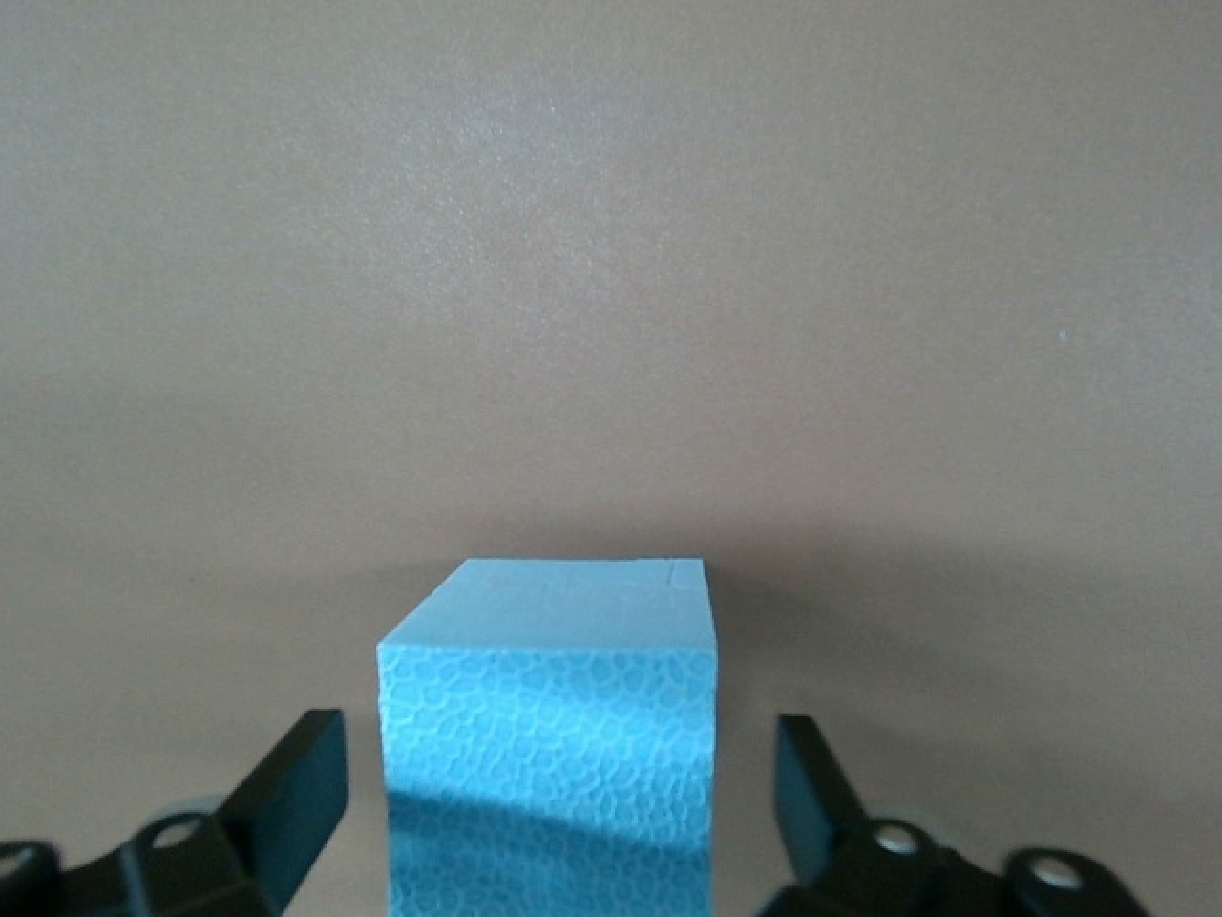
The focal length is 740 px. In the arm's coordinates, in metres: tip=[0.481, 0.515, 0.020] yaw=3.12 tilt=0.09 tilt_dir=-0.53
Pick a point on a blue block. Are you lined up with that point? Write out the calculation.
Blue block: at (550, 711)
Going straight down, the gripper lands at: (567, 730)
Error right in the image: about 0.004 m
Error up in the image: about 0.022 m
Image right, in the arm's axes = (cos(yaw), sin(yaw)) = (cos(3.12), sin(3.12)) = (-1.000, 0.022)
Image up, in the arm's axes = (-sin(yaw), cos(yaw)) = (-0.022, -1.000)
Move = error right * image right + error up * image up = 0.004 * (-1.000, 0.022) + 0.022 * (-0.022, -1.000) = (-0.004, -0.022) m
Goal = tip + move = (0.481, 0.515) + (-0.004, -0.022) = (0.477, 0.493) m
Distance to move = sqrt((-0.004)^2 + (-0.022)^2) = 0.022 m
Lined up (within 0.02 m)? 0.022 >= 0.02, so no
